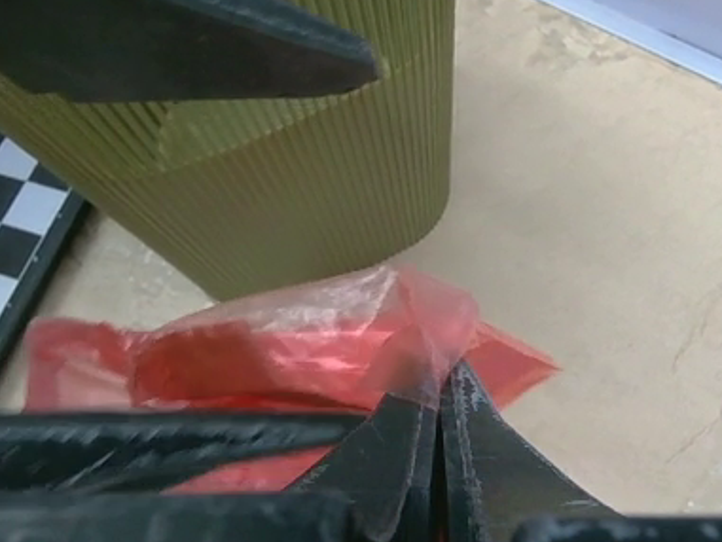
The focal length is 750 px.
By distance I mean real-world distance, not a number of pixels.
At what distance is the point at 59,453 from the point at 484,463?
0.186ft

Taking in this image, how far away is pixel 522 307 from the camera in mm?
494

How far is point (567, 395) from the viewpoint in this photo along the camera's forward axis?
0.465 metres

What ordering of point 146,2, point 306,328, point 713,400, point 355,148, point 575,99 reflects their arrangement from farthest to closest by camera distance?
point 575,99 > point 713,400 > point 355,148 > point 306,328 > point 146,2

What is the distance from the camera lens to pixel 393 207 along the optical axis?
1.512 feet

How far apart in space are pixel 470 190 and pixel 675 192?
146 millimetres

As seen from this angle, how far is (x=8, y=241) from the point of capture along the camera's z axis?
55.6 centimetres

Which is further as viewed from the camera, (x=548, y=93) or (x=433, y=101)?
(x=548, y=93)

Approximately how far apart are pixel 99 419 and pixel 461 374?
0.058m

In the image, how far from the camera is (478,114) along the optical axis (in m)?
0.560

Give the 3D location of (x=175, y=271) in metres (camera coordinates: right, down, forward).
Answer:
(-0.130, 0.001, 0.548)

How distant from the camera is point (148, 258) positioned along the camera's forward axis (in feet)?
1.823

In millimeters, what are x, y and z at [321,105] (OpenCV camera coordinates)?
(-17, -74, 338)

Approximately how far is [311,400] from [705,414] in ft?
1.260

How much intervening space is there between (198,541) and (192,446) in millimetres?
83

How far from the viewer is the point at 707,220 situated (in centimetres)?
49.6

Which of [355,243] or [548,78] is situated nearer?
[355,243]

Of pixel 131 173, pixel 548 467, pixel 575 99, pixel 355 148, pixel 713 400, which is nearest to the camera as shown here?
pixel 548 467

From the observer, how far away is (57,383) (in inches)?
6.33

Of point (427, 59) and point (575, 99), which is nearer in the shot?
point (427, 59)

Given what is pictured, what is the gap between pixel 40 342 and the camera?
0.167m

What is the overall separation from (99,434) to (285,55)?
7.4 centimetres

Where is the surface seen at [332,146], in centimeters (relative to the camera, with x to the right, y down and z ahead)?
(-1.3, -6.0, 36.8)
